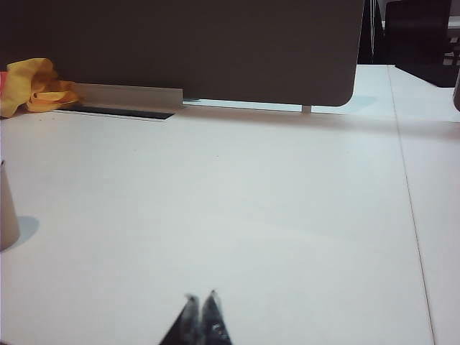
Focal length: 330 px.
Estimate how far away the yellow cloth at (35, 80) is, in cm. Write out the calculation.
Physical size ≈ 14.1 cm
Opposite edges: (32, 59), (40, 111)
Apparent size = √((40 − 32)² + (111 − 59)²) = 53 px
Distance from the camera = focal length × physical size ÷ apparent size = 330 × 14.1 ÷ 53 = 87.8 cm
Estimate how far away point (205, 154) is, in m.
0.595
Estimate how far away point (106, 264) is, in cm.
34.9
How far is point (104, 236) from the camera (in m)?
0.392
